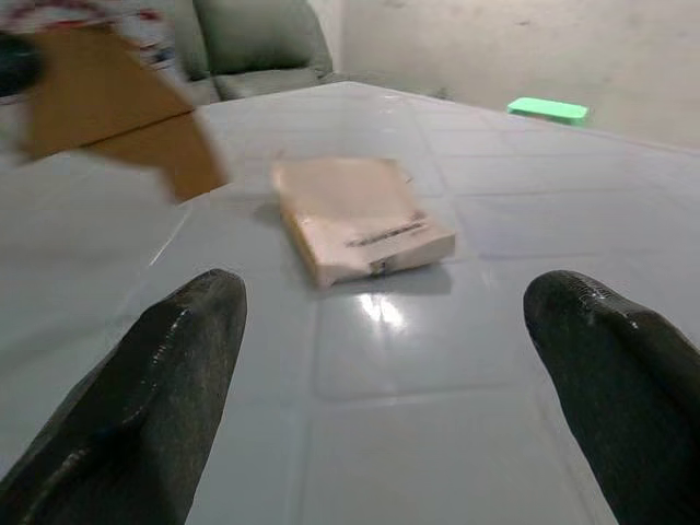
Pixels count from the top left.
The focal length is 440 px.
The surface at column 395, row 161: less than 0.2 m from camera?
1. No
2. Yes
1

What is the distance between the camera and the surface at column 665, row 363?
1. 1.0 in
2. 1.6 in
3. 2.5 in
3

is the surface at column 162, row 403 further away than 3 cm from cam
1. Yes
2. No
1

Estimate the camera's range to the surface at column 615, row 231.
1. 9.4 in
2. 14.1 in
2

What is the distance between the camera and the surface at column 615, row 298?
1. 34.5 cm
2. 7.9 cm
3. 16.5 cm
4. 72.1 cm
2

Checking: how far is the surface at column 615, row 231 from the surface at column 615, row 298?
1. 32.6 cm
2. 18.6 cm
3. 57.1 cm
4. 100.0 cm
1

